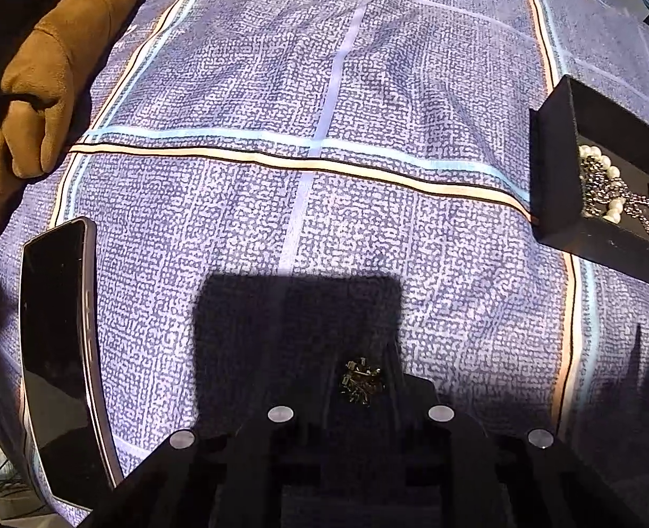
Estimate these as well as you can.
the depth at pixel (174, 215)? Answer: Maybe 15.1 centimeters.
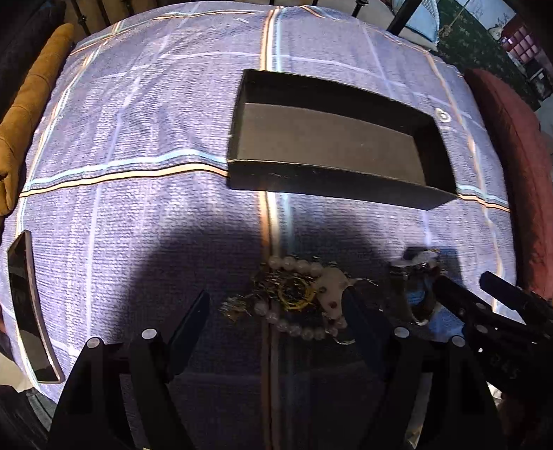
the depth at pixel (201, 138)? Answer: Maybe 16.8 centimeters.
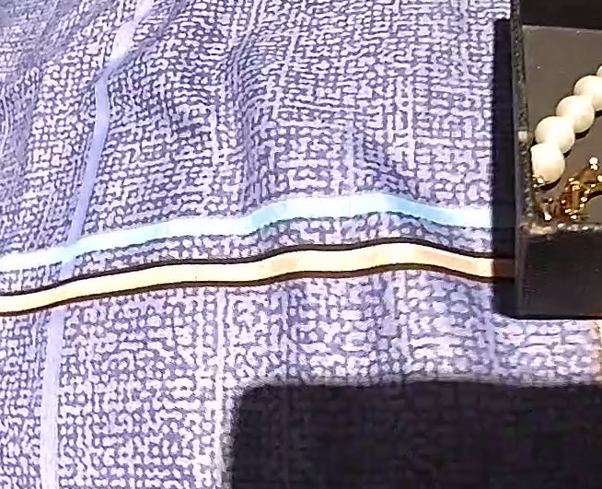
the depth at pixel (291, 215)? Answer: Maybe 14.3 centimeters.
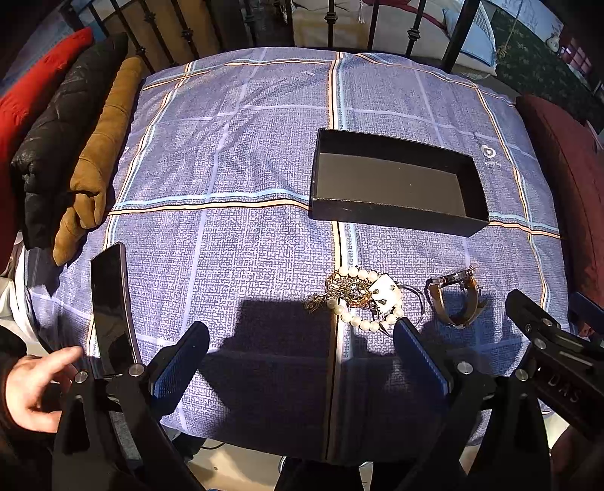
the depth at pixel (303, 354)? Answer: Maybe 20.3 centimeters.
